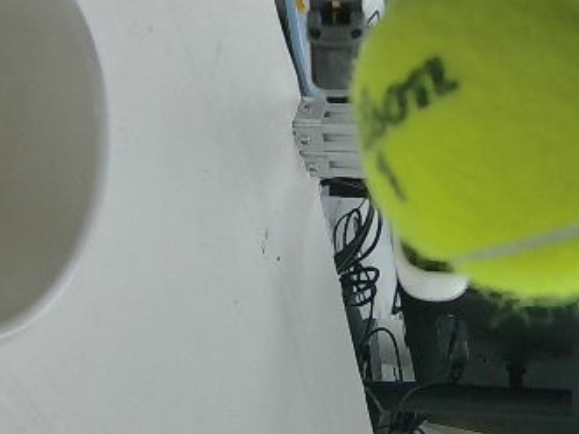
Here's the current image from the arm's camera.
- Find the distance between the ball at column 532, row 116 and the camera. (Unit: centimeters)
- 10.6 cm
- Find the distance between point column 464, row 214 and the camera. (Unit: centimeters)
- 11.5 cm
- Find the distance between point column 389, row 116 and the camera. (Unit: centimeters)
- 11.7 cm
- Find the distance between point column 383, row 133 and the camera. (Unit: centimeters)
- 11.8 cm
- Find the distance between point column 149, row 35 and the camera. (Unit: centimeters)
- 46.5 cm
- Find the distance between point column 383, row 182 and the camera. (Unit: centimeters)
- 12.2 cm
